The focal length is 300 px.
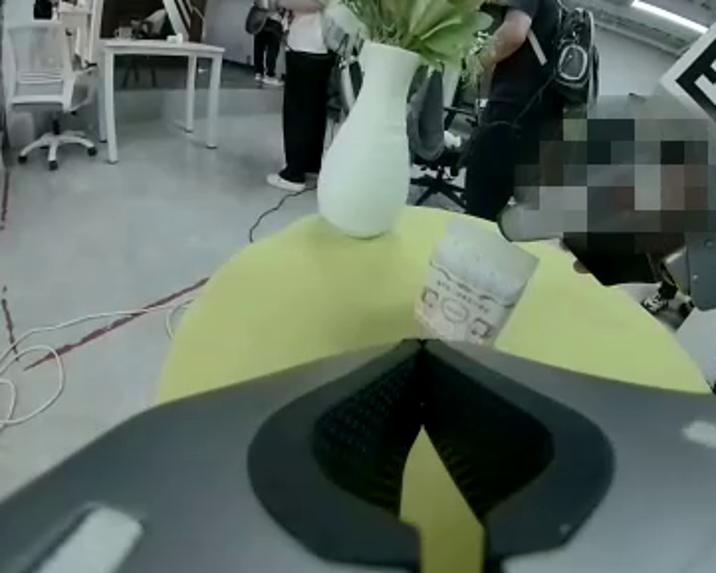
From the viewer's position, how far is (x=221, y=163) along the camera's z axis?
1937 mm

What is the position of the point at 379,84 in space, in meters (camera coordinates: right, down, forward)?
(0.015, -0.185, 0.235)

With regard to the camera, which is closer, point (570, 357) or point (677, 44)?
point (570, 357)

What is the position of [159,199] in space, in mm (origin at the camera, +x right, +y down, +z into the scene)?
(-1076, -402, 1468)

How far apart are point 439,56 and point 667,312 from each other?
7.202 feet

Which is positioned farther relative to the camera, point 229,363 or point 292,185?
point 292,185

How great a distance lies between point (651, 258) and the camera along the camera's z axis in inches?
5.82

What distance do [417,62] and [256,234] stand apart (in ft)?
4.293

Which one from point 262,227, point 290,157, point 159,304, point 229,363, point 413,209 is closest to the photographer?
point 229,363

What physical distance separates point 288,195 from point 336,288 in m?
1.648

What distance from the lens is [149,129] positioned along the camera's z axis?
6.985ft

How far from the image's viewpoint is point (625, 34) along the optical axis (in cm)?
218.7

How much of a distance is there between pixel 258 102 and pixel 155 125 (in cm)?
127.8

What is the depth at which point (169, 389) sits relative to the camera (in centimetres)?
17.5

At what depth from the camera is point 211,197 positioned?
158.5 centimetres

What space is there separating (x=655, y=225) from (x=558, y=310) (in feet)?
0.558

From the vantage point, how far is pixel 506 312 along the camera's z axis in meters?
0.192

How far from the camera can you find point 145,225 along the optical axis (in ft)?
4.252

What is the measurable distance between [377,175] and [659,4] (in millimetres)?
4586

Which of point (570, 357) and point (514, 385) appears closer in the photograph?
point (514, 385)

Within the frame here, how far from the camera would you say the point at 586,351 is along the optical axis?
240 millimetres

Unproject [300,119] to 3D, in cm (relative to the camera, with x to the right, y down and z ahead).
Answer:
(-37.5, -96.0, 160.3)

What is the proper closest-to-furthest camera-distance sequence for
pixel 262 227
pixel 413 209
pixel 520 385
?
pixel 520 385 → pixel 413 209 → pixel 262 227
